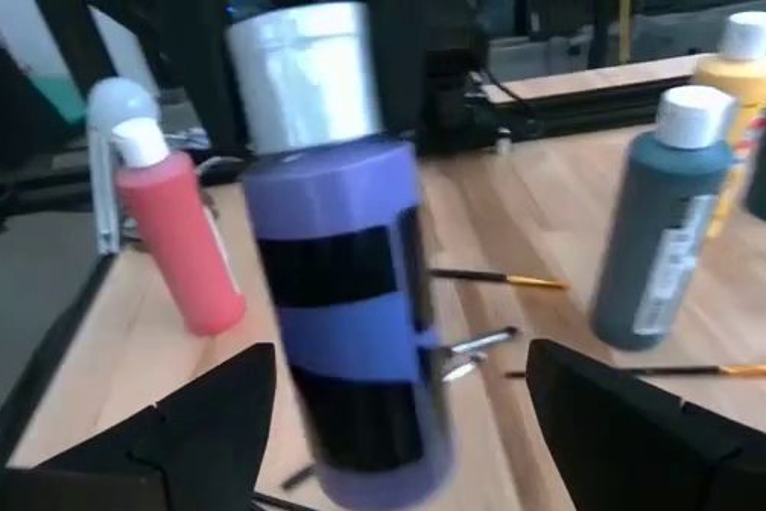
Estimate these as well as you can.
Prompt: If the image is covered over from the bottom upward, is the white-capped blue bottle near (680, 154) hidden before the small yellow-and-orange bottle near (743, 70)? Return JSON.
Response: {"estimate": "yes"}

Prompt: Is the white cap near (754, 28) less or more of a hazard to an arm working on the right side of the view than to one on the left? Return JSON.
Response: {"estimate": "more"}

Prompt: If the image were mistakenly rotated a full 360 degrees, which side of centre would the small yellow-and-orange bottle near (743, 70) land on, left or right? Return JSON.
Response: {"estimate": "right"}

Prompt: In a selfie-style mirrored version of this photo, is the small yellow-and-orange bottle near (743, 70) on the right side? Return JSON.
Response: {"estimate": "no"}

